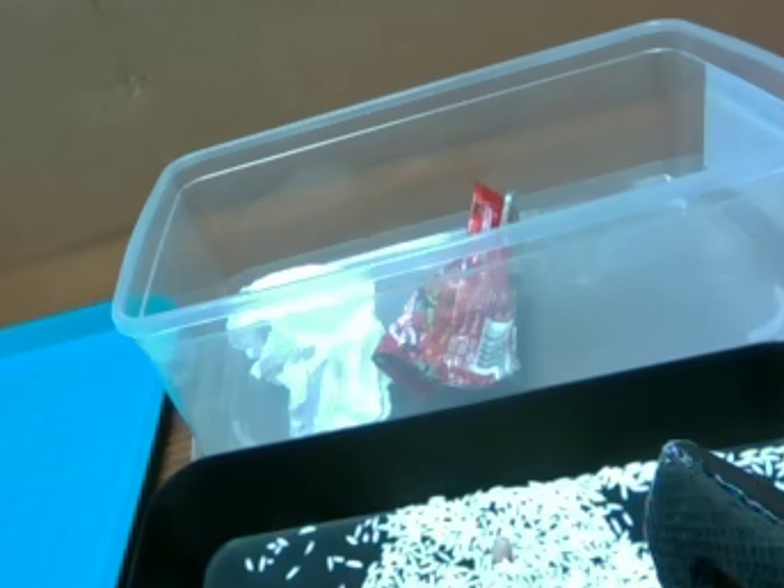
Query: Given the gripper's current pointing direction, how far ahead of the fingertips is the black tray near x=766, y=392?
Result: 153mm.
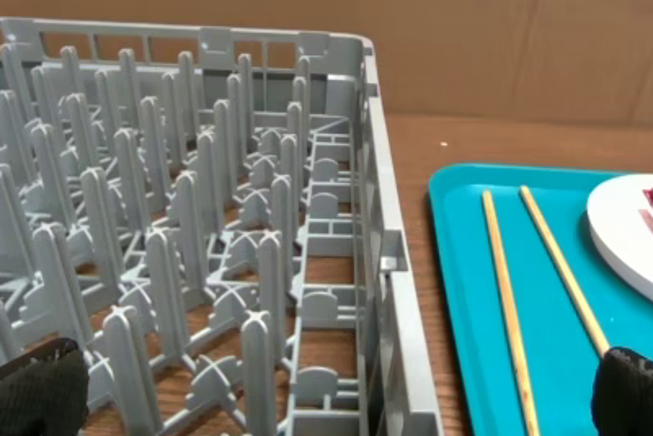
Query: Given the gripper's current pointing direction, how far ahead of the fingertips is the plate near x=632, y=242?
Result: 269mm.
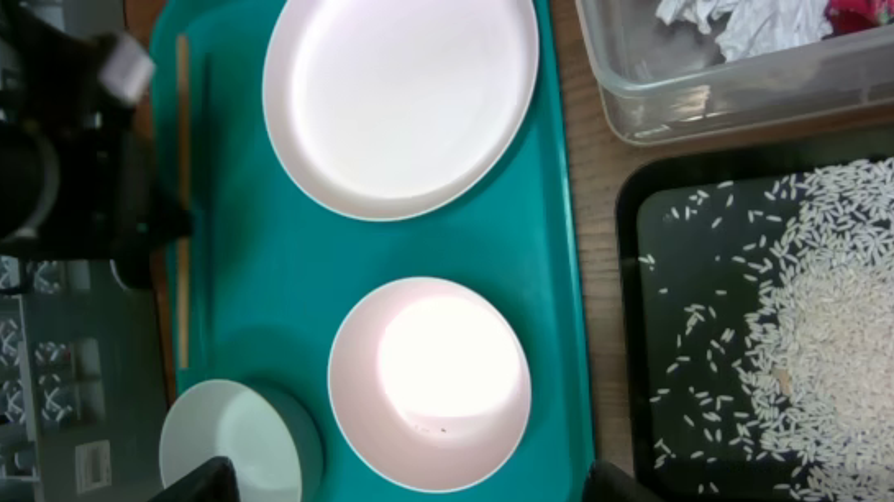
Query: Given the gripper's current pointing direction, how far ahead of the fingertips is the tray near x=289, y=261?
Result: 287mm.
